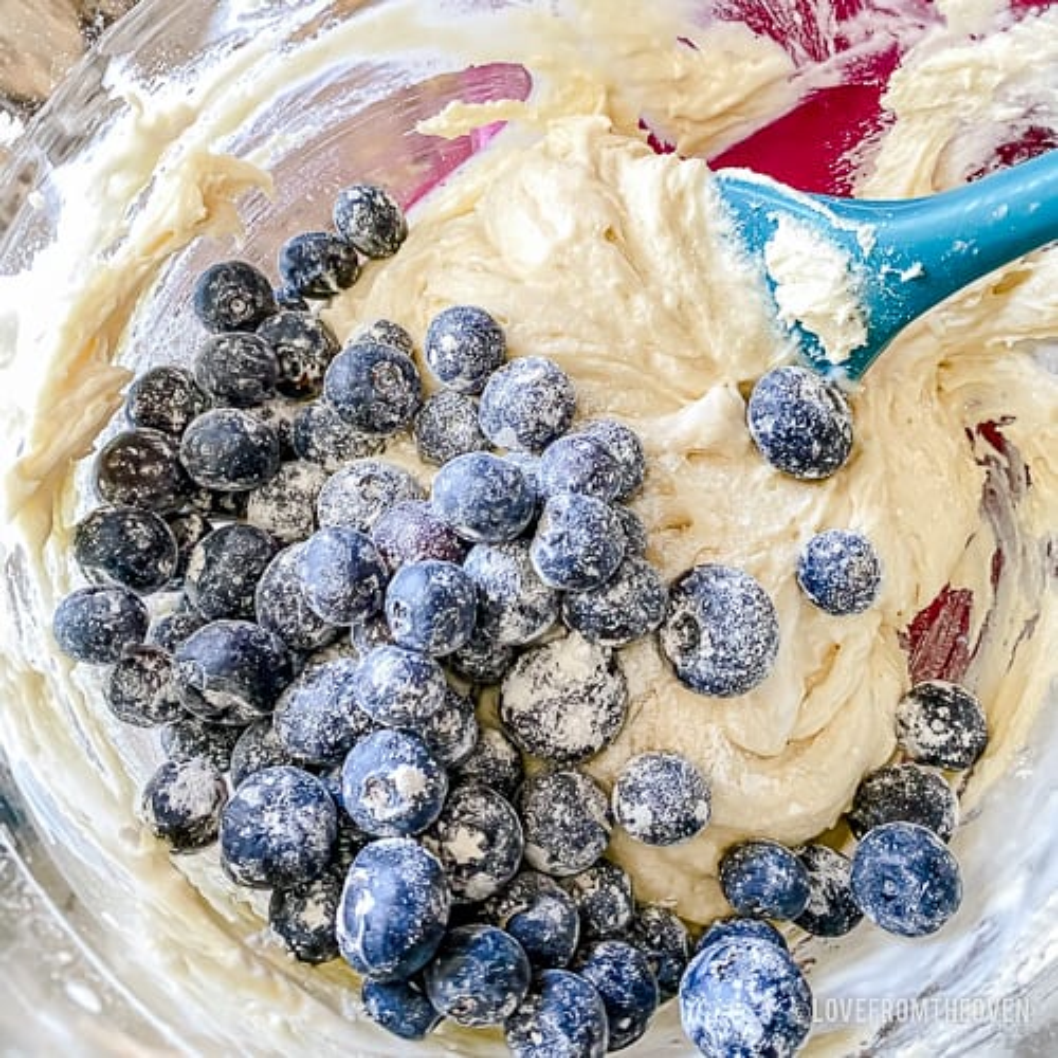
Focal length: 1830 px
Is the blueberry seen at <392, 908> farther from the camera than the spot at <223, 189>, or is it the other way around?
The spot at <223, 189>.
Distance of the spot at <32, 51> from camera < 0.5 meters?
Yes.
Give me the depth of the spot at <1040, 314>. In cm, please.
26.5 centimeters.
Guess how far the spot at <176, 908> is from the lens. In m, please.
0.254 meters.
